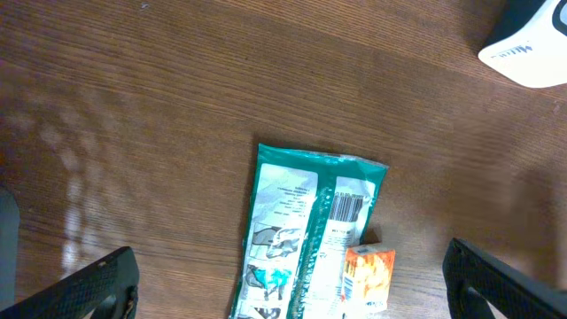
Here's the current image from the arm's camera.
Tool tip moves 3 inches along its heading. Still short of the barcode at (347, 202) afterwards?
yep

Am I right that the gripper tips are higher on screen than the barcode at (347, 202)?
nope

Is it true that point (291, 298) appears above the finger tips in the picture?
nope

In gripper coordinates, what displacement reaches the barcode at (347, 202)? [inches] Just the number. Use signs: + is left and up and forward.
[-2.6, -4.1, 7.3]

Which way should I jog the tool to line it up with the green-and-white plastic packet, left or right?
right

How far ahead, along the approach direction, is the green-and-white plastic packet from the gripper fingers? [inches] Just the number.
7.3

